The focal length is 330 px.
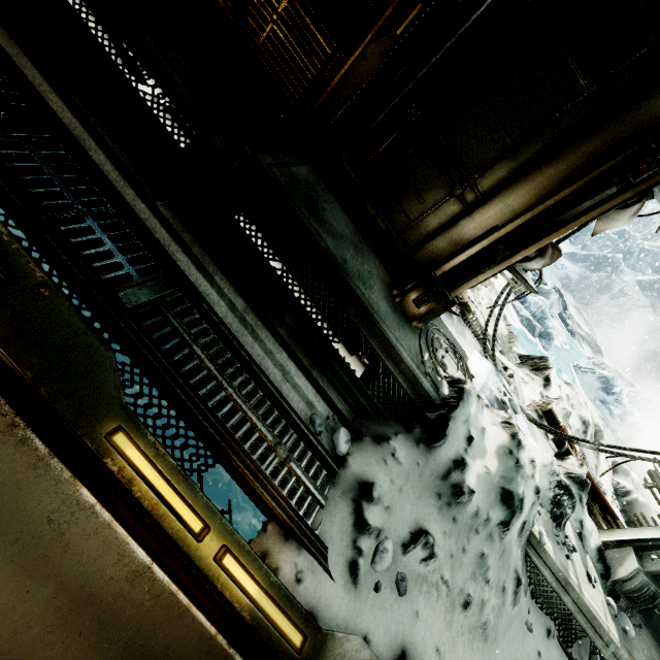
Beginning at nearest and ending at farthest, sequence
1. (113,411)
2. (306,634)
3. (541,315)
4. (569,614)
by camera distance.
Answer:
1. (113,411)
2. (306,634)
3. (569,614)
4. (541,315)

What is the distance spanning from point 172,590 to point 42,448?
2.65 ft

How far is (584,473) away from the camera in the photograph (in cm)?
413

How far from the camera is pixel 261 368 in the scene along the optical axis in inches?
87.4

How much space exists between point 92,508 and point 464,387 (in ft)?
8.66

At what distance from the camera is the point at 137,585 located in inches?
52.9

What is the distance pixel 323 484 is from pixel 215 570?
0.83m

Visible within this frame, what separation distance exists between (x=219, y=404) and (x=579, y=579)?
3840 mm

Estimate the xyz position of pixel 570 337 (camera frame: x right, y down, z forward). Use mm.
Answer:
(15688, 504, 21500)

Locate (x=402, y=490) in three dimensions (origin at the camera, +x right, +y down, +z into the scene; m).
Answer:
(0.52, 1.16, 2.38)

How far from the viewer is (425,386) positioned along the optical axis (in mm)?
2814

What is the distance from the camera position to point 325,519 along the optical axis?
2.05 m

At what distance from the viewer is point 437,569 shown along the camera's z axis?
230cm

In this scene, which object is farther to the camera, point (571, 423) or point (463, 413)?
point (571, 423)

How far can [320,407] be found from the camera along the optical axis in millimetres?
2479

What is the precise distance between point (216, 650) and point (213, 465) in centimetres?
76

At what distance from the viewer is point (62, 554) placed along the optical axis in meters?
1.24

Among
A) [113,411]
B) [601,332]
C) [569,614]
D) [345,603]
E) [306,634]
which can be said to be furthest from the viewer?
[601,332]

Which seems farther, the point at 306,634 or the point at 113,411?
the point at 306,634

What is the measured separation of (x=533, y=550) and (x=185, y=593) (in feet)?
9.97

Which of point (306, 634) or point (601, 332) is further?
point (601, 332)

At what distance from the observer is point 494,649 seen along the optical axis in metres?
2.47

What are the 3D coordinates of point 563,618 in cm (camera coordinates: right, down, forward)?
(216, 267, 306)
